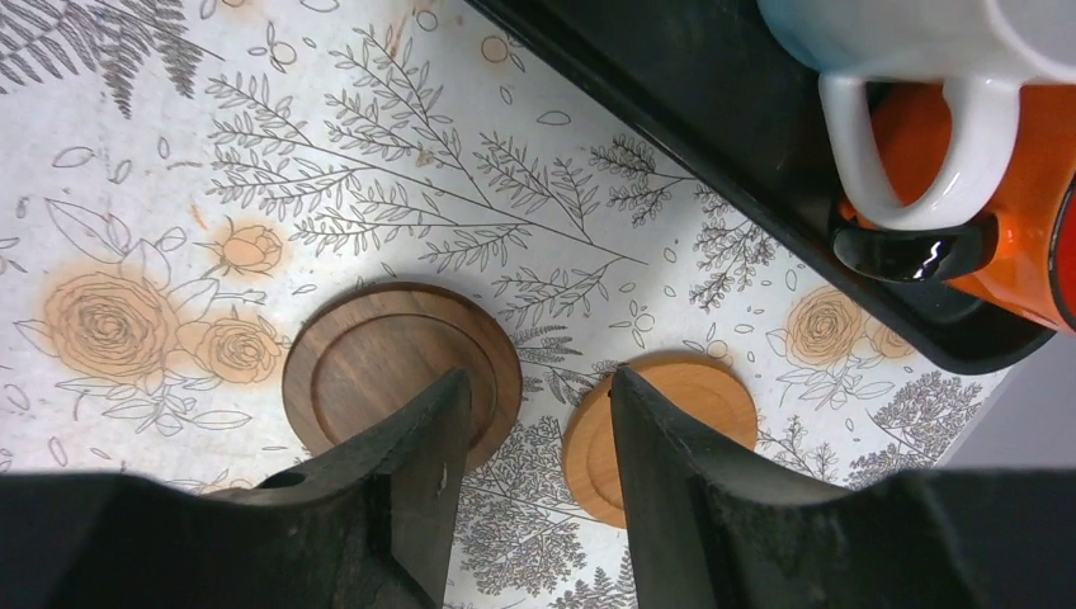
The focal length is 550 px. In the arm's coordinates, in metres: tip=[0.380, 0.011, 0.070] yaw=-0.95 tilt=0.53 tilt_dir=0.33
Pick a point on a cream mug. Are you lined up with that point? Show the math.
Cream mug: at (976, 45)
Spot straight below the gripper: (513, 297)
Offset right in the picture ~ 0.095 m
Offset up in the picture ~ 0.081 m
Picture right, in the arm's axes = (cos(yaw), sin(yaw)) = (cos(-0.95), sin(-0.95)) = (0.582, -0.813)
Picture up, in the arm's axes = (-sin(yaw), cos(yaw)) = (0.813, 0.582)
Move = offset right * picture right + offset up * picture up = 0.095 * (0.582, -0.813) + 0.081 * (0.813, 0.582) = (0.121, -0.030) m
Target = tip + move = (0.380, 0.011) + (0.121, -0.030) = (0.501, -0.019) m
Length of the move = sqrt(0.121**2 + (-0.030)**2) = 0.125 m
Lined up (within 0.02 m)? 0.125 >= 0.02, so no
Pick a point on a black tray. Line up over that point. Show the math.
Black tray: at (678, 62)
Spot straight below the gripper: (513, 297)
Offset right in the picture ~ 0.059 m
Offset up in the picture ~ 0.082 m
Picture right, in the arm's axes = (cos(yaw), sin(yaw)) = (cos(-0.95), sin(-0.95)) = (0.582, -0.813)
Picture up, in the arm's axes = (-sin(yaw), cos(yaw)) = (0.813, 0.582)
Move = offset right * picture right + offset up * picture up = 0.059 * (0.582, -0.813) + 0.082 * (0.813, 0.582) = (0.101, 0.000) m
Target = tip + move = (0.380, 0.011) + (0.101, 0.000) = (0.481, 0.011) m
Length of the move = sqrt(0.101**2 + 0.000**2) = 0.101 m
Already lined up (within 0.02 m)? 0.101 >= 0.02, so no
